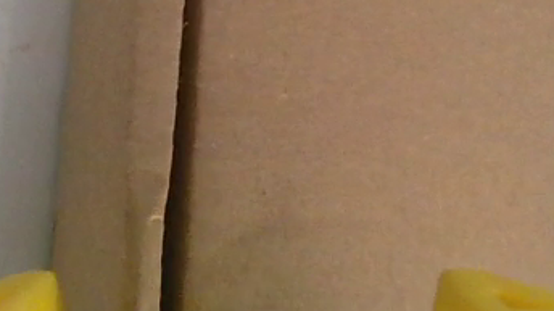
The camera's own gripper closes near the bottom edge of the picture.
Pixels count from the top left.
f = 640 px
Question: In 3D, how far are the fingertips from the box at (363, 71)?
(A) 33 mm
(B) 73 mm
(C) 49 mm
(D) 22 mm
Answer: C

